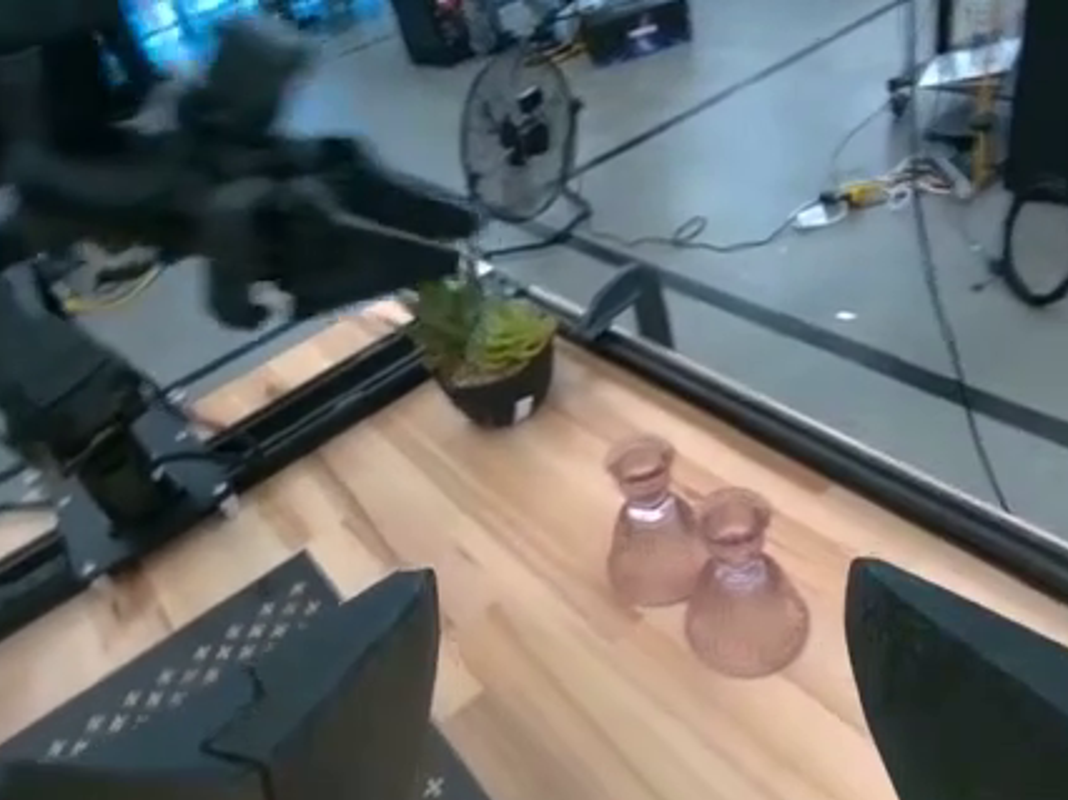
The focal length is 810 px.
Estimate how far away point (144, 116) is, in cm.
35.8
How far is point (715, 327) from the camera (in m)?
2.238
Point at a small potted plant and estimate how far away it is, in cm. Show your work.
Position in the image: (482, 334)
Opposite edges: (407, 329), (549, 379)
Size in the image = sqrt((549 - 407)^2 + (379 - 329)^2) = 151 px
Physical size ≈ 11.6 cm
Distance = focal length * physical size / size in the image = 810 * 11.6 / 151 = 62.2 cm
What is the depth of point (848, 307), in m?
2.171
